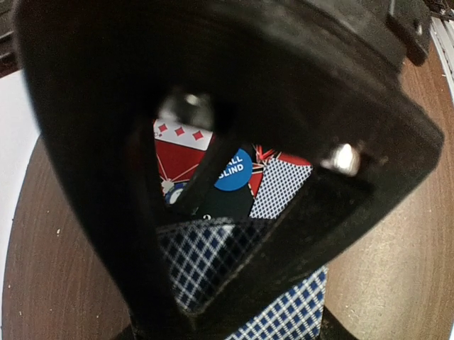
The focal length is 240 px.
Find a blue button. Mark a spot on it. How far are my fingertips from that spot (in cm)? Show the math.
Where the fingertips would meet: pixel (235, 300), depth ≈ 9.3 cm
Blue button: pixel (237, 173), depth ≈ 24.7 cm
Forward = object depth − fingertip depth = 24.7 − 9.3 = 15.4 cm
Right of the fingertips ≈ 0.3 cm
Down from the fingertips ≈ -5.7 cm
Straight-line distance = √(forward² + right² + down²) = √(15.4² + 0.3² + (-5.7)²) = 16.4 cm
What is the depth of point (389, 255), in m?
0.192
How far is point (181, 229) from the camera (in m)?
0.060
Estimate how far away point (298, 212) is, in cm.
4.6
